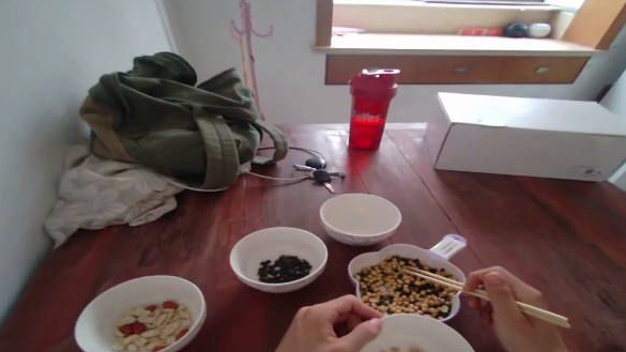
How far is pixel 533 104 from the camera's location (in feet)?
2.42

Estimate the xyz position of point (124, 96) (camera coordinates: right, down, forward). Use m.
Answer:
(-0.295, -0.159, 0.591)

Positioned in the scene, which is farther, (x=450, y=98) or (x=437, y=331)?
(x=450, y=98)

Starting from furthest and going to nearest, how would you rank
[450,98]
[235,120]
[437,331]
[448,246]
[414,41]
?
[414,41] → [450,98] → [235,120] → [448,246] → [437,331]

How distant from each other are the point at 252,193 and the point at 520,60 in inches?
80.89

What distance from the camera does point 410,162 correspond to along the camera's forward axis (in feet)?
2.44

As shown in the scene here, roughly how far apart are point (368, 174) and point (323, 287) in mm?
350

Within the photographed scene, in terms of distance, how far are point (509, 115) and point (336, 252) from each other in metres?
0.50

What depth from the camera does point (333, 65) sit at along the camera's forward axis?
6.165 ft

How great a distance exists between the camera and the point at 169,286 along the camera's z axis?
1.207ft

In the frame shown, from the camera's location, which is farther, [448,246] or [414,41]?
[414,41]

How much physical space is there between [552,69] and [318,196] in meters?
2.14

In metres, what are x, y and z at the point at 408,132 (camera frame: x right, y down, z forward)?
(0.247, -0.141, 0.909)

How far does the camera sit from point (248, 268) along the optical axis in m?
0.42

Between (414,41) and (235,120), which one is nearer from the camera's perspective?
(235,120)

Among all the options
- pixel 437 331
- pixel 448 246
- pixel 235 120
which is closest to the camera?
pixel 437 331

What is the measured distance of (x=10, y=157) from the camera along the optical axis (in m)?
0.52

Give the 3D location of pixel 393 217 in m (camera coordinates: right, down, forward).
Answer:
(0.116, 0.080, 0.478)

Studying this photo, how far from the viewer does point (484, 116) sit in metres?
0.68

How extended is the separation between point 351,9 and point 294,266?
7.748ft

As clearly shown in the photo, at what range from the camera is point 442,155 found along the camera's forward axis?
0.69 meters

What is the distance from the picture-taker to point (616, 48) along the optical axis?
198.1cm

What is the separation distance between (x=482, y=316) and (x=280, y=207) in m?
0.37
